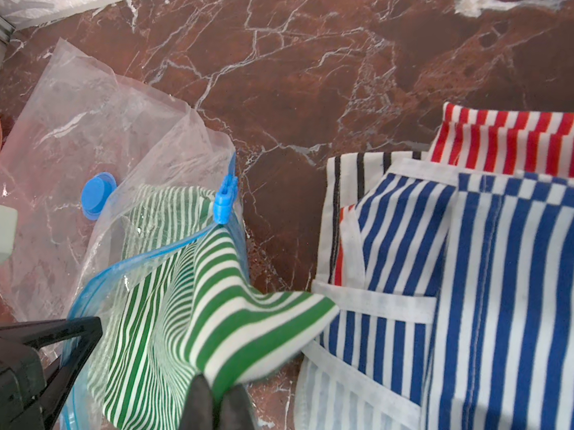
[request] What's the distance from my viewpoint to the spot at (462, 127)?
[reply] 25 cm, roughly.
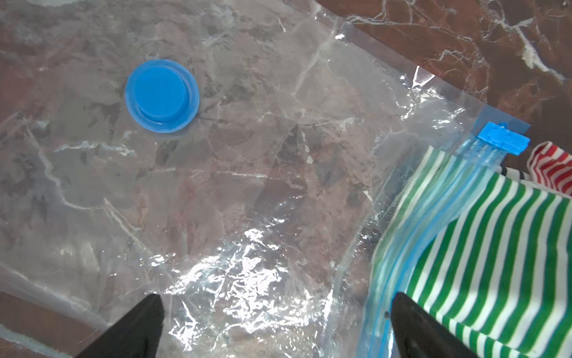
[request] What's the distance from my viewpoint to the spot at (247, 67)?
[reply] 19 cm, roughly.
